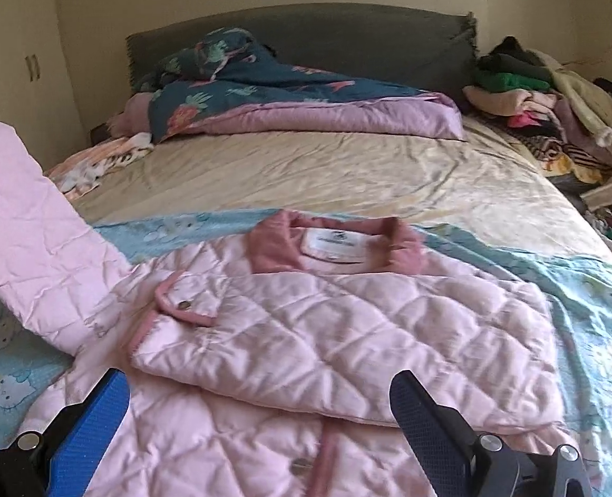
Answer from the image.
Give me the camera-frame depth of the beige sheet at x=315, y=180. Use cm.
Depth: 71.4 cm.
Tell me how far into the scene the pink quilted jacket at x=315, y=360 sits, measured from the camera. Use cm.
Roughly 26.0 cm from the viewpoint.
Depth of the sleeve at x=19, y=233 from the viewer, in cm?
It's roughly 26.3 cm from the lens.
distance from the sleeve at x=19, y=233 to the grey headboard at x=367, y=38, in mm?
Approximately 1840 mm.
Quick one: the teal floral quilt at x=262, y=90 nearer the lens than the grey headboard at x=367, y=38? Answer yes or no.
Yes
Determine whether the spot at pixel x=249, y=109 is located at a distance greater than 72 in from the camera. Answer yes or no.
No
